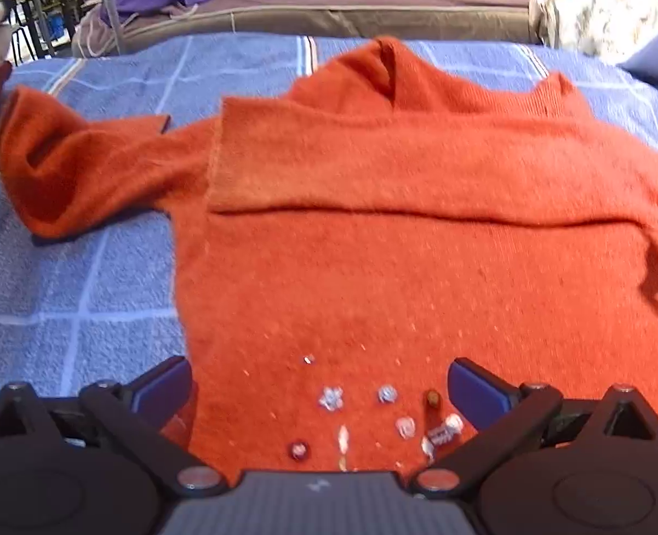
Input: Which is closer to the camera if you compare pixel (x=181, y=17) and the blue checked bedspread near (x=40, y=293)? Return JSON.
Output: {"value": "blue checked bedspread near (x=40, y=293)"}
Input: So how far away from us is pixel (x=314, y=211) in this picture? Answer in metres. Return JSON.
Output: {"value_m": 0.255}
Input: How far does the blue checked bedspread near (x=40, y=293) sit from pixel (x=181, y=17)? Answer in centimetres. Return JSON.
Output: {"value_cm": 73.6}
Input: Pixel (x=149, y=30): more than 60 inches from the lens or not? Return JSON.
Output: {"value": false}
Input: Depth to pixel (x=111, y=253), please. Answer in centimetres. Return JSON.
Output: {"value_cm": 24.8}
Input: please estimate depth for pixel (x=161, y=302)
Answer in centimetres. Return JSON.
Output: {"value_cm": 22.3}
